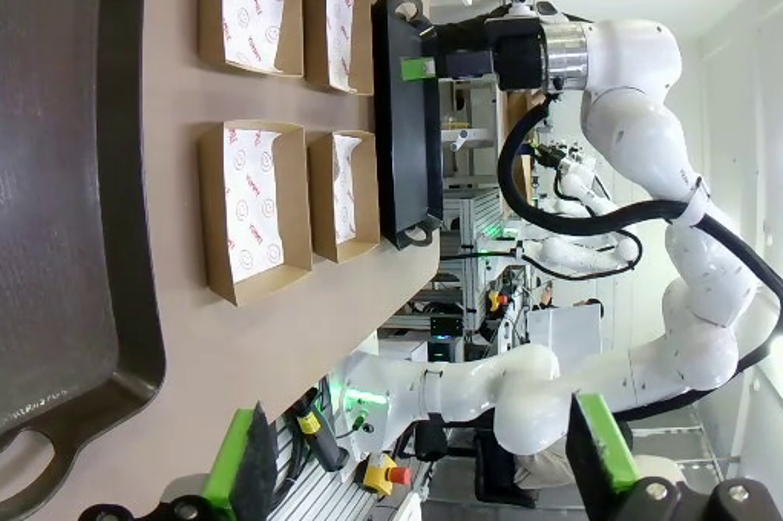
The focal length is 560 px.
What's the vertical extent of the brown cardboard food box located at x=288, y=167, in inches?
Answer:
1.0
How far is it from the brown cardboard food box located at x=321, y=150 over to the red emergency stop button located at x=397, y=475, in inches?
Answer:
31.3
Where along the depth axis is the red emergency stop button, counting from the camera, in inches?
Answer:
43.3
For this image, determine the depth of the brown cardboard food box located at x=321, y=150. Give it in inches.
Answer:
23.1
